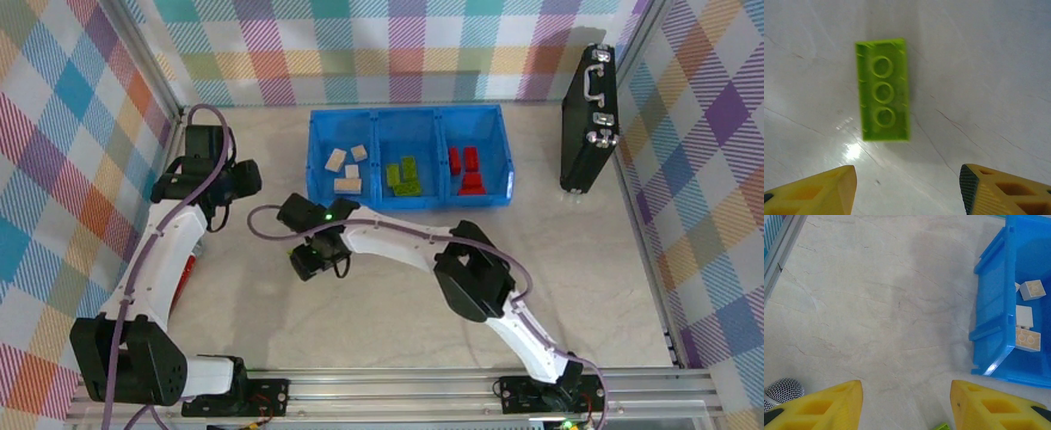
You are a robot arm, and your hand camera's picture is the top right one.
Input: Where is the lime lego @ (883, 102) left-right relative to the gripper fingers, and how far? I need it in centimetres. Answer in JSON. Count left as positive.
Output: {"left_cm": 1.5}
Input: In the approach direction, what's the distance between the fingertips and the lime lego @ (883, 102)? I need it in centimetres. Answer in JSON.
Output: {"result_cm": 3.3}
